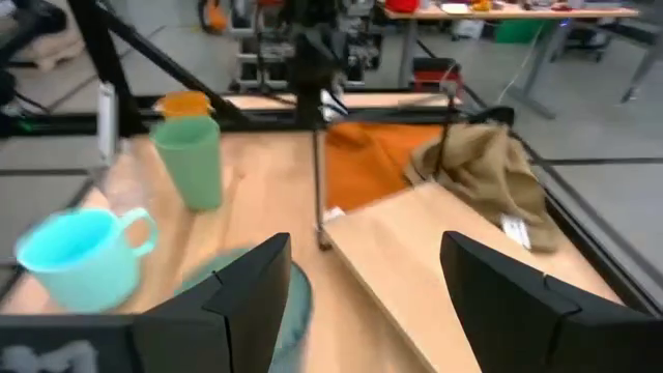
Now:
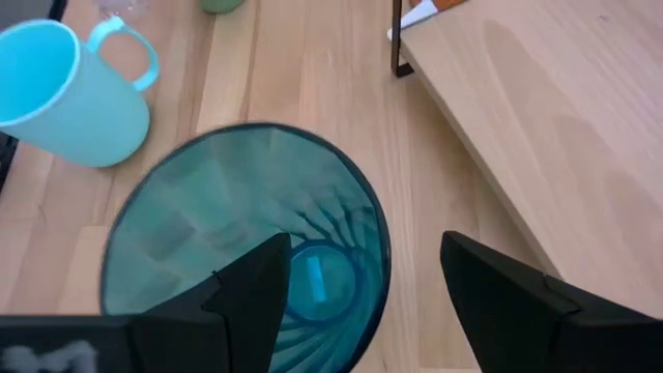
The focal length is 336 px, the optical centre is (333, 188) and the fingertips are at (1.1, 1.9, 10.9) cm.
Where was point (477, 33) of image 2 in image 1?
[367, 226]
